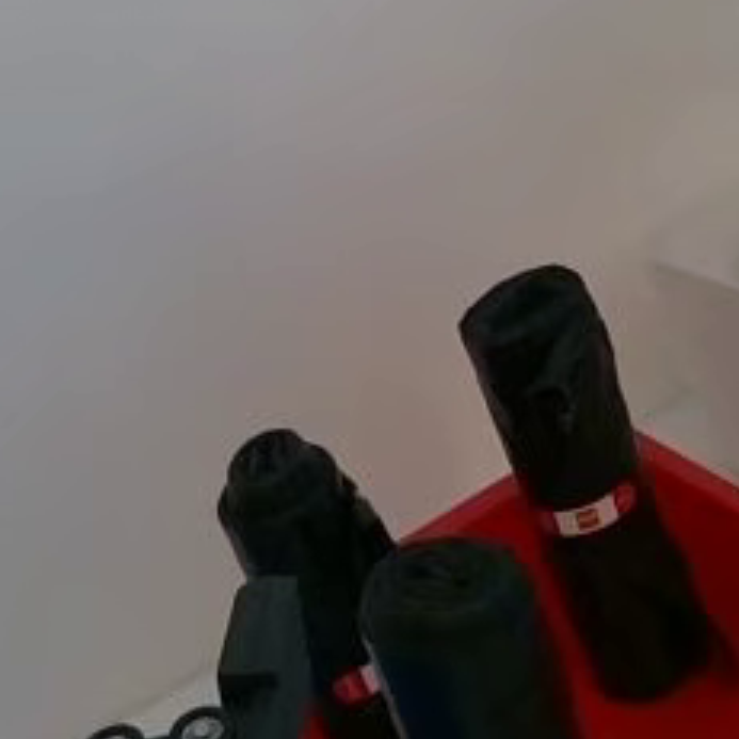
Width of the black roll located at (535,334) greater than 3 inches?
nope
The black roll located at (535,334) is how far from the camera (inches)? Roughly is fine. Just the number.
15
